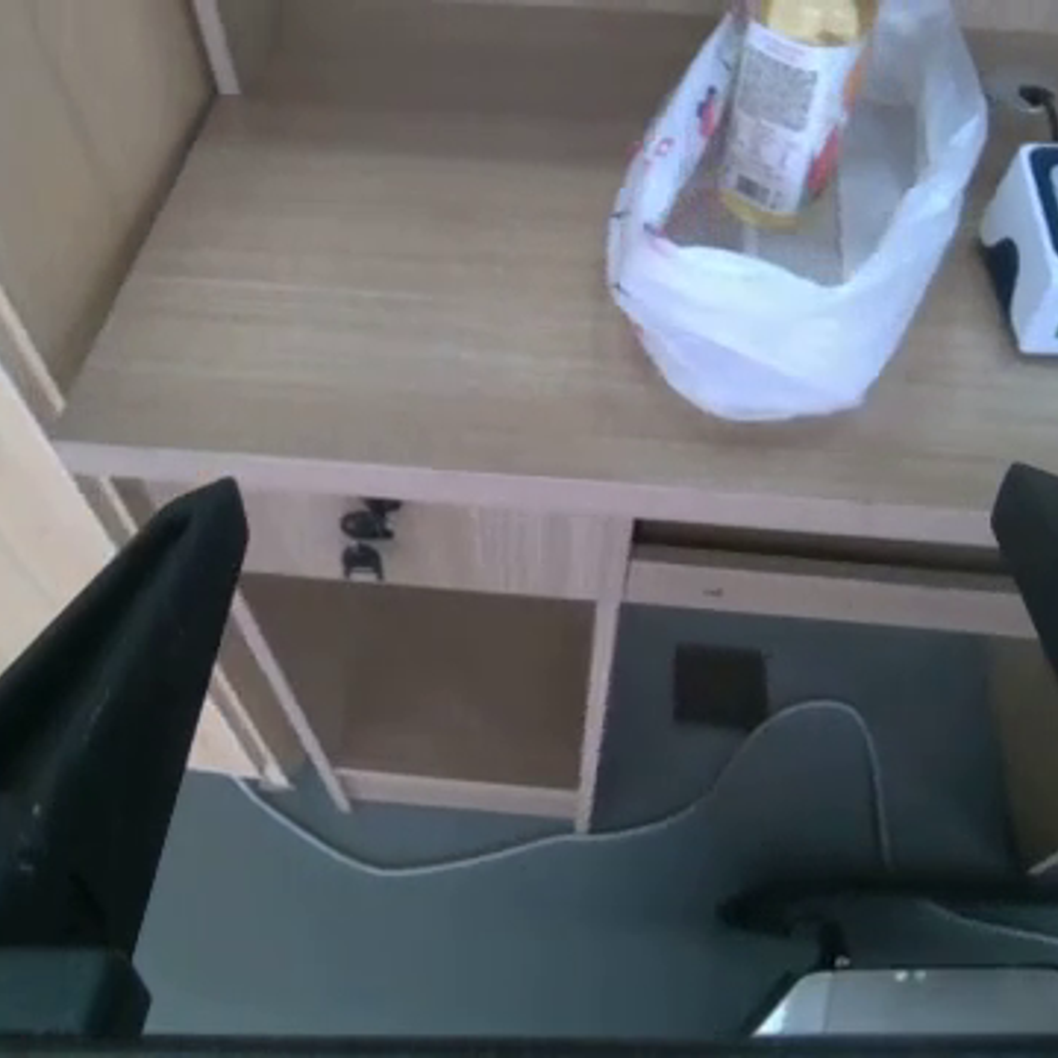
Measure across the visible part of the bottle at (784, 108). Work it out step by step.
Real size ≈ 6.5 cm
Edges: (734, 100), (844, 118)
Size in pixels = √((844 - 734)² + (118 - 100)²) = 111 px
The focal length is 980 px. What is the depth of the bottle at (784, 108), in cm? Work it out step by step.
Distance = focal length × real size / size in pixels = 980 × 6.5 / 111 = 57.4 cm
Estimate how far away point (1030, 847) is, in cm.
108.4
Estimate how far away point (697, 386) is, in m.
0.511
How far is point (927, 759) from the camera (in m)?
1.181
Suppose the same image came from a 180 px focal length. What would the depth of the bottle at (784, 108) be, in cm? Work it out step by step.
Distance = focal length × real size / size in pixels = 180 × 6.5 / 111 = 10.5 cm
